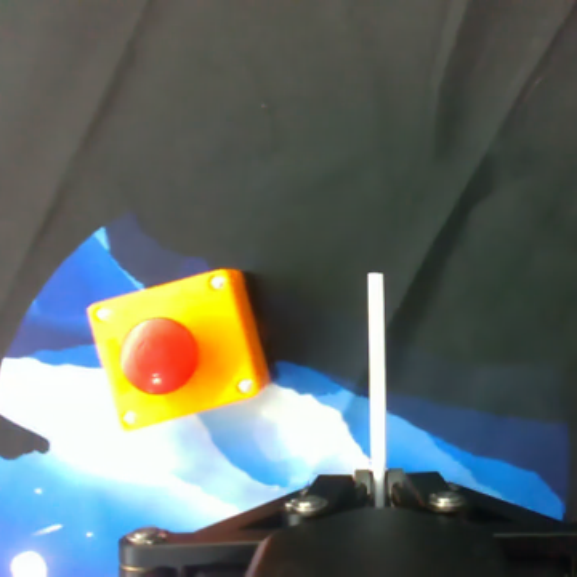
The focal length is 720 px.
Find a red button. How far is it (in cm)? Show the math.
Pixel: (159, 345)
Opposite edges: (121, 355), (197, 355)
Span in pixels = 197 - 121 = 76 px
Real span ≈ 3.8 cm
Distance from the camera = focal length · real span / span in pixels = 720 · 3.8 / 76 = 36.0 cm
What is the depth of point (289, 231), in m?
0.450
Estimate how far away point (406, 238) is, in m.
0.447
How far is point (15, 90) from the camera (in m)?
0.455
